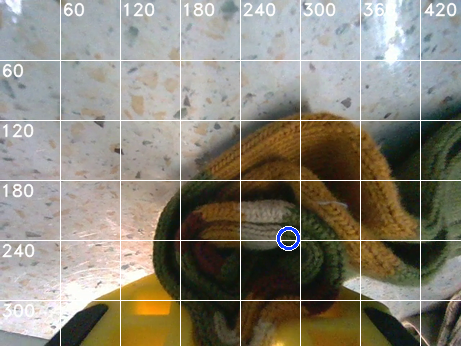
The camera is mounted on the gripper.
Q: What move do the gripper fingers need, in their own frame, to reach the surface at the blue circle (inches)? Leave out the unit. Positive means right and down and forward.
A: (0.4, -1.3, -0.8)
